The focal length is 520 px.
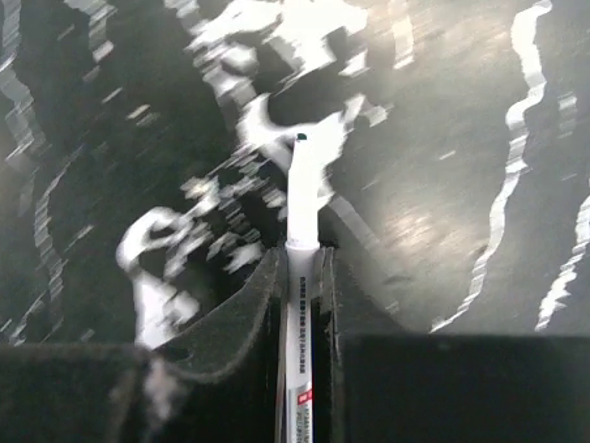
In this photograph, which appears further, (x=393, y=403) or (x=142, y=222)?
(x=142, y=222)

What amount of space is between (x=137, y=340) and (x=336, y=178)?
0.079 m

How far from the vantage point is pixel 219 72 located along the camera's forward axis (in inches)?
5.45

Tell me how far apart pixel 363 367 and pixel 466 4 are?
0.398ft

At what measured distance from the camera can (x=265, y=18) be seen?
134 mm

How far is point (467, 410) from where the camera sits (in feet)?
0.101

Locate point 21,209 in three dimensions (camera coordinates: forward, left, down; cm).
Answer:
(15.1, 7.7, -0.4)

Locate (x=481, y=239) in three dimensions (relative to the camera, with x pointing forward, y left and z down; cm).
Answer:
(15.0, -5.6, 0.5)

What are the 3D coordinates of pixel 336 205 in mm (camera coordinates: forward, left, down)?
(148, -12, -5)

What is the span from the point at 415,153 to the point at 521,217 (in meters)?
0.038

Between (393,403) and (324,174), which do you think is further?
(324,174)

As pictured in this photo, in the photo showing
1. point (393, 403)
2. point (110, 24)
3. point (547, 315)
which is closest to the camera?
point (393, 403)

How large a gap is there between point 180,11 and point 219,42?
13mm

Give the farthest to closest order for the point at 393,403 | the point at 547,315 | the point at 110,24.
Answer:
the point at 547,315, the point at 110,24, the point at 393,403

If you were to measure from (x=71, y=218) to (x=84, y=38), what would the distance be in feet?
0.165

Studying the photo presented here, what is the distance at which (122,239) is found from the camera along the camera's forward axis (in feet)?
0.502

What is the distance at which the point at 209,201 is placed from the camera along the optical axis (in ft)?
0.489

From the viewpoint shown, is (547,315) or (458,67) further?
(547,315)

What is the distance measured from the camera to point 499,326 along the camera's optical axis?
15.8cm

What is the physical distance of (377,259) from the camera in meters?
0.153

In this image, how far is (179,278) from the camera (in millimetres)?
156

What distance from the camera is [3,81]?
14.1cm

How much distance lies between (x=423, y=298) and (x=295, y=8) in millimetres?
92
